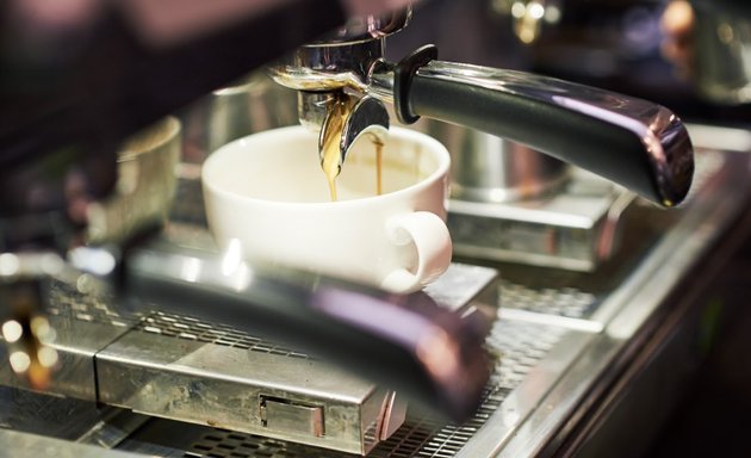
Tell me how wide the cup handle near <424, 246> is.
(A) 2.4 centimetres
(B) 0.8 centimetres
(C) 4.2 centimetres
(D) 1.4 centimetres
A
For this image, determine the depth of the white ceramic cup near <324, 229>.
(A) 71.0 centimetres
(B) 188.1 centimetres
(C) 306.0 centimetres
(D) 115.6 centimetres
A
